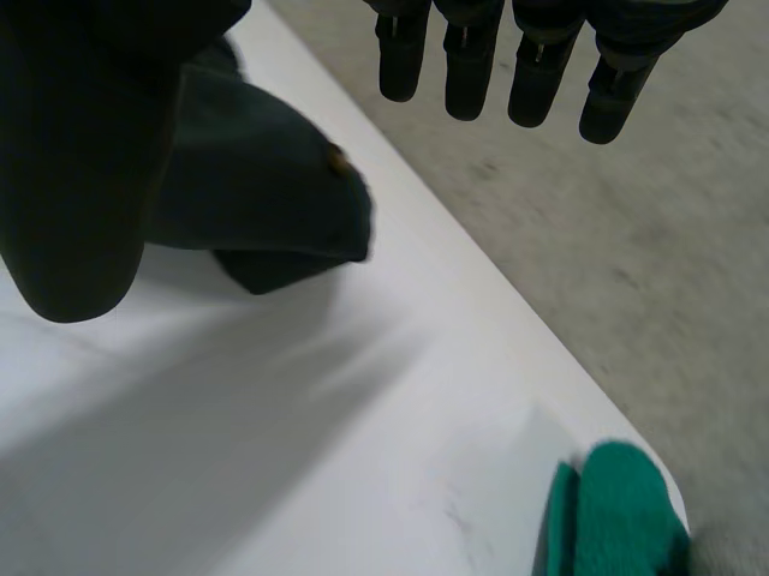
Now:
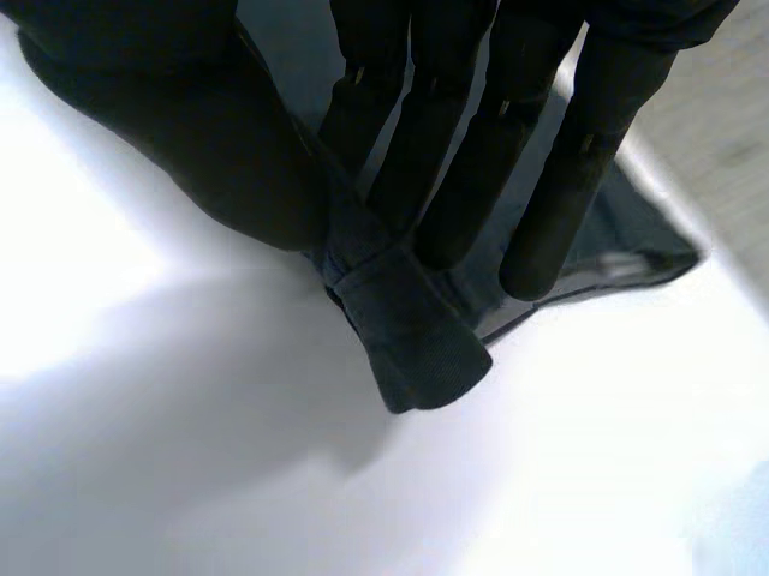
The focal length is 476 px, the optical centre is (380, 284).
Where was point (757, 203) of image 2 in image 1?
[505, 211]
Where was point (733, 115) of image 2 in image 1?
[476, 138]
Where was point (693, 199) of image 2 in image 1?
[458, 212]
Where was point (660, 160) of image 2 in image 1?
[427, 179]
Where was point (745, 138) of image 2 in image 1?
[487, 157]
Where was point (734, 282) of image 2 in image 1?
[498, 281]
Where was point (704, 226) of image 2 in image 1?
[470, 234]
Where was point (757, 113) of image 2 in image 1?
[492, 136]
